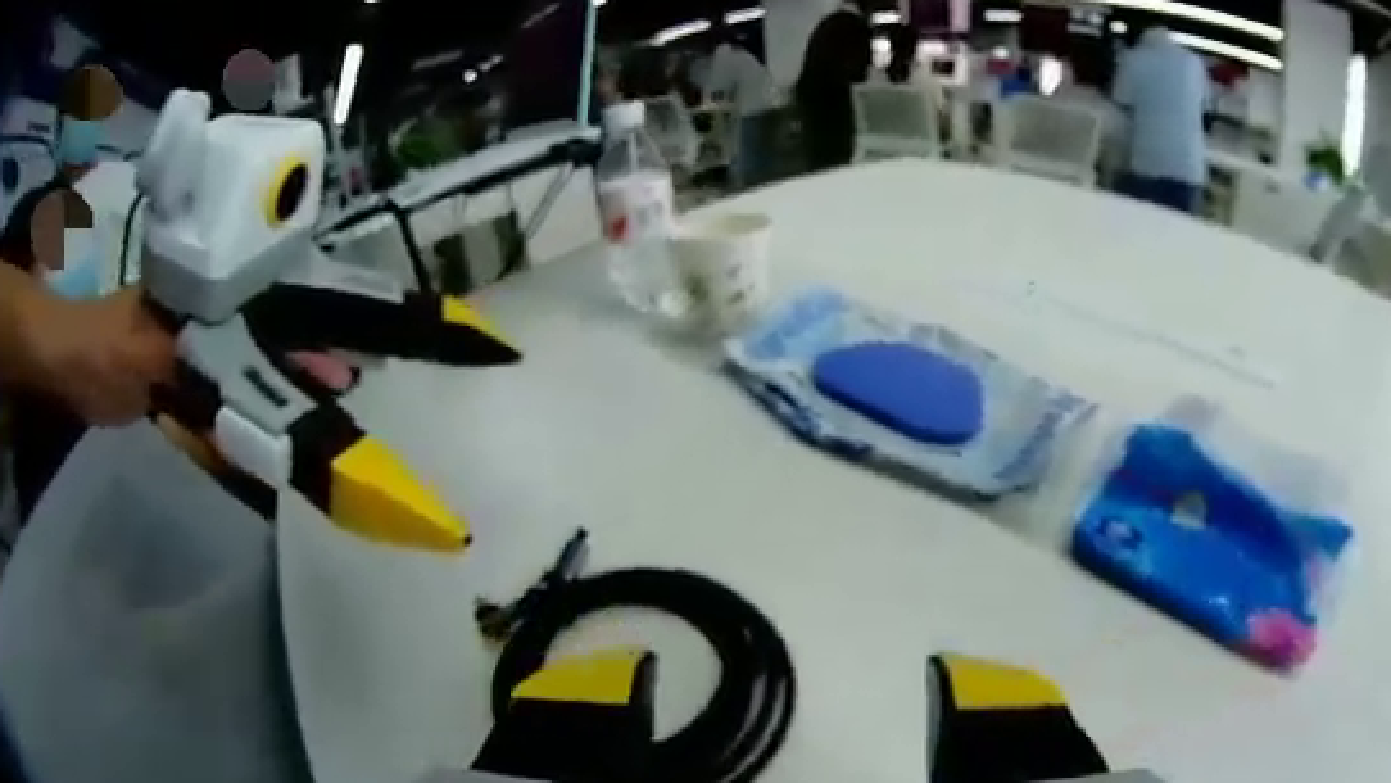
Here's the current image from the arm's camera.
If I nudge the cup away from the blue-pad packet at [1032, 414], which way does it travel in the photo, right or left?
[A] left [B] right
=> A
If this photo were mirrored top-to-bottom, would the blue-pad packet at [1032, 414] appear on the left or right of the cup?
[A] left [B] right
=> B
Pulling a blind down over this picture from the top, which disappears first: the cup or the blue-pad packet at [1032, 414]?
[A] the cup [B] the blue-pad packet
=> A
